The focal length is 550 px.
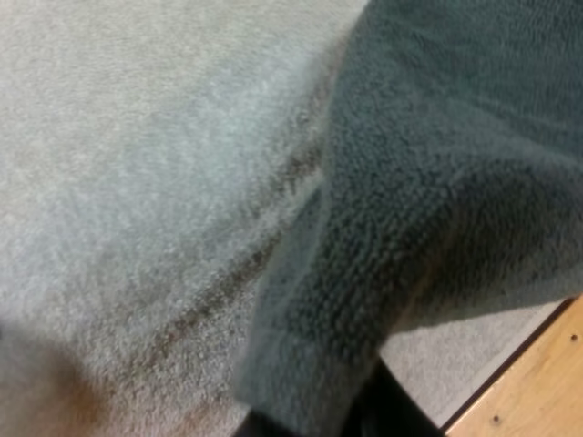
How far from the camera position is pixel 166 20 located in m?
0.331

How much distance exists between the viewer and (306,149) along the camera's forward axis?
325 millimetres

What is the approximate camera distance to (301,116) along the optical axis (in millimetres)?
327

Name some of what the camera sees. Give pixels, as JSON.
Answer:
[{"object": "towel", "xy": [428, 173]}]

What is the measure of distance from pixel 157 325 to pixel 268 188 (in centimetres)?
10.1

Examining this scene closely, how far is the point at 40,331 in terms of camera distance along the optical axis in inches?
12.49

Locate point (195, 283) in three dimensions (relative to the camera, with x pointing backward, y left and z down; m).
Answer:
(-0.320, 0.063, 0.032)

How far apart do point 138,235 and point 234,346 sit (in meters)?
0.085

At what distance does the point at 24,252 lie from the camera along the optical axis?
321 millimetres

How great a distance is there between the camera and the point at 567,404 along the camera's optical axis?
0.318 m

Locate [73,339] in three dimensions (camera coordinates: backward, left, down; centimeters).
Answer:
(-31.7, 13.1, 6.3)

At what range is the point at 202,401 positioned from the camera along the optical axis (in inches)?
12.41

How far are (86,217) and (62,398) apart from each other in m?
0.103

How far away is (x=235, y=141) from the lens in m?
0.328

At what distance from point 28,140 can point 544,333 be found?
0.318 m
